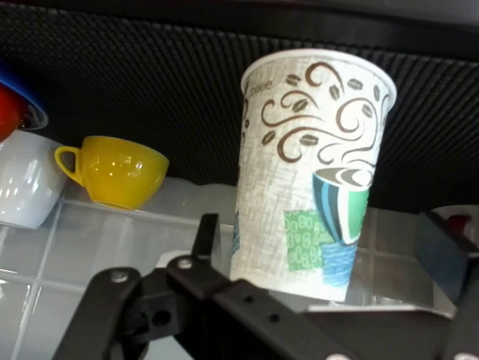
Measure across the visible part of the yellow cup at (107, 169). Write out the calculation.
Physical size ~ 11.7 cm
Edge pixels: (54, 155), (160, 184)
Size in pixels = sqrt((160 - 54)**2 + (184 - 155)**2) = 110 px
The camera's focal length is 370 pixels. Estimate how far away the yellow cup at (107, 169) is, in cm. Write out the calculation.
Depth = focal length * physical size / size in pixels = 370 * 11.7 / 110 = 39.4 cm
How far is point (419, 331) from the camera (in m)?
0.088
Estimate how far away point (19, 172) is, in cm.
41.3
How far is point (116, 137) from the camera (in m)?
0.364
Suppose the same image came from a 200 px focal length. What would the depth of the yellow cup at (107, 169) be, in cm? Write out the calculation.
Depth = focal length * physical size / size in pixels = 200 * 11.7 / 110 = 21.3 cm
